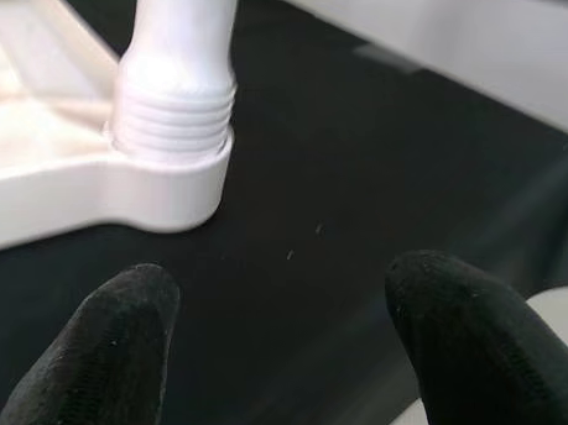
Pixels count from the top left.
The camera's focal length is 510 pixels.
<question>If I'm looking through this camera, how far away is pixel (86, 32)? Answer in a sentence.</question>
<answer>It's roughly 31.6 centimeters from the lens.</answer>
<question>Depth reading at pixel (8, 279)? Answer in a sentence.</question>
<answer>The depth is 19.9 centimeters.</answer>
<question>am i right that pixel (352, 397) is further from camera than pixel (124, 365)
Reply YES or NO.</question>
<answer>YES</answer>
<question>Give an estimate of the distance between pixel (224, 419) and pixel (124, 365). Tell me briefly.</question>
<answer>11.4 centimeters or so.</answer>
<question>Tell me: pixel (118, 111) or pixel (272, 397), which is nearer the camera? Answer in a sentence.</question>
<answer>Pixel (272, 397) is in front.</answer>
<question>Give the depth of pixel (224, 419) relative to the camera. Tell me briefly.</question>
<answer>Approximately 17.2 centimeters.</answer>
